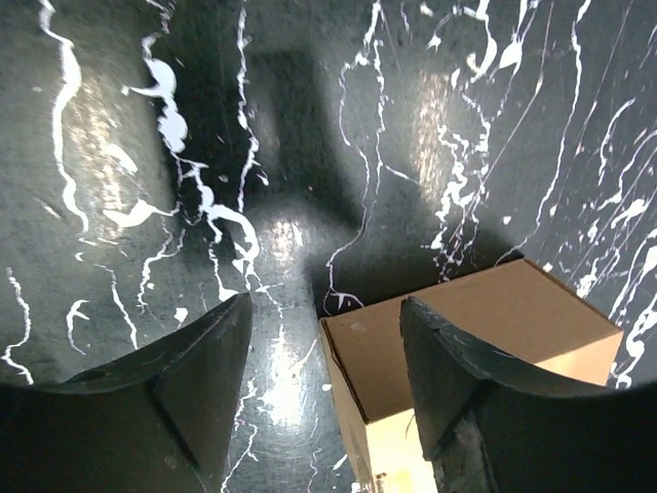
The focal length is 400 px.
- Please report the distance between the lens and the box at <503, 313>. Report lengths in centimetres. Leave out the unit.
= 17.6
- Point <531, 278> — depth (centimetres)? Leave out the unit.
= 19.2
- How far is it from the box at <503, 313> over to point <554, 25> (centimetres)? Leave out the unit.
= 11.7
- Is it point <388, 248> or point <142, 46> that's farther from the camera?
= point <388, 248>
- Which of point <69, 125> and point <536, 403> is the camera farther from?
= point <69, 125>
- Along the viewing direction, how far away is point <554, 25> (centimetres)? Leave out the unit.
= 15.1
